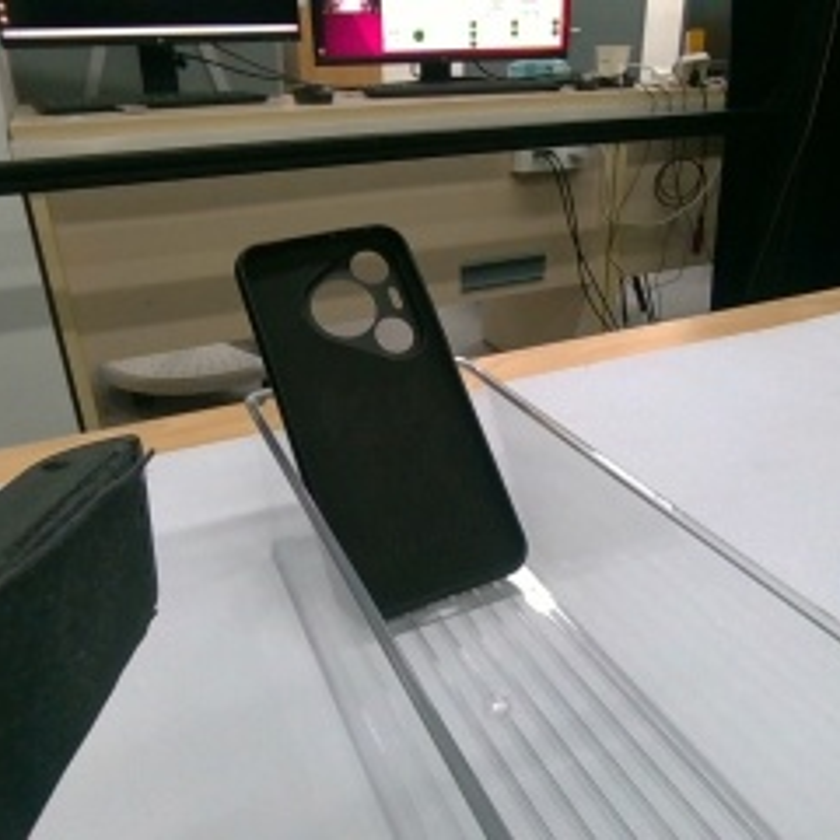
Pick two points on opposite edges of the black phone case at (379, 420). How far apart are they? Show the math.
Real size ≈ 16.3 cm
Edge pixels: (309, 240), (446, 592)
Apparent size = √((446 - 309)² + (592 - 240)²) = 378 px
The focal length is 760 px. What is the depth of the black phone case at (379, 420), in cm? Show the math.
Distance = focal length × real size / apparent size = 760 × 16.3 / 378 = 32.8 cm
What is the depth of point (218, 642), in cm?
28.9
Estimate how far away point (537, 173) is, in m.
1.618
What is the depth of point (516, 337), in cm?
217.8
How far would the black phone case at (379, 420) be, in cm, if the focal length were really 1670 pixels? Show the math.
Distance = focal length × real size / apparent size = 1670 × 16.3 / 378 = 72.0 cm
